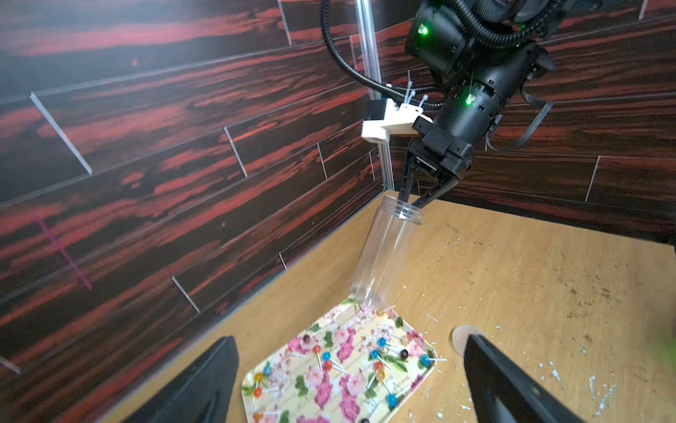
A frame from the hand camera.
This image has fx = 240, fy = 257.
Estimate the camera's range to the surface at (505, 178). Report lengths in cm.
65.7cm.
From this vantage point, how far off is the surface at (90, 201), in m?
The surface at (90, 201) sits about 0.388m away.
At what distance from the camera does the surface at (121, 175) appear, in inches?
The depth is 16.1in.
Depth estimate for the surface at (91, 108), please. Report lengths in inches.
14.6in or so.
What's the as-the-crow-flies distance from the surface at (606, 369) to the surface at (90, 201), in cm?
That's roughly 82.2cm.
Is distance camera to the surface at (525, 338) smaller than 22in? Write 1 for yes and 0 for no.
1
